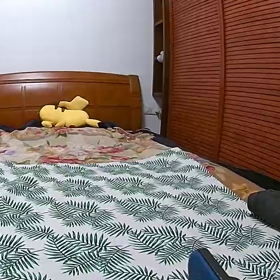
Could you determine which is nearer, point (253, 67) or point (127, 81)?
point (253, 67)

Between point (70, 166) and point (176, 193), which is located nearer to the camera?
point (176, 193)

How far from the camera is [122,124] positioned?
2.220m

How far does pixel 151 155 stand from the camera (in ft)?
4.285

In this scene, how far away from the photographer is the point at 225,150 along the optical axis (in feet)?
4.467

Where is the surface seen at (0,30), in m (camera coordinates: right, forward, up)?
(-1.114, 1.792, 1.001)

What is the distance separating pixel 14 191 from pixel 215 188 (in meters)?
0.739

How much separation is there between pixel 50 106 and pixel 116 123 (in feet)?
1.965

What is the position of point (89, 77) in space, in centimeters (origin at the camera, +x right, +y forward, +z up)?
(-40.9, 210.9, 54.4)

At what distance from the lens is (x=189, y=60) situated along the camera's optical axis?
1711mm

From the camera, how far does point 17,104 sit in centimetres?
185.9

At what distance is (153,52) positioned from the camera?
92.70 inches

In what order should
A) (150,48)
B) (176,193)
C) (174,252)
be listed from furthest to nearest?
(150,48) > (176,193) > (174,252)

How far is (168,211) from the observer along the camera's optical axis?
0.747m

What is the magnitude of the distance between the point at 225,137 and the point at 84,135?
92.8cm

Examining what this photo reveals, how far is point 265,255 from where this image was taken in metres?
0.517

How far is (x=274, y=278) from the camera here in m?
0.423

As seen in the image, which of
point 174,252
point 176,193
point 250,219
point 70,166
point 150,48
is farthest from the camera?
point 150,48

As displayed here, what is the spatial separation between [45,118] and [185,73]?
1083 millimetres

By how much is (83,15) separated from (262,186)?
1970 mm

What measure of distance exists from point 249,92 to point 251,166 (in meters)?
0.360

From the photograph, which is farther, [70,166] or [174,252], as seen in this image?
[70,166]

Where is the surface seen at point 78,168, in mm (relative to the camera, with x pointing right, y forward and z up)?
(-274, 1098, -124)
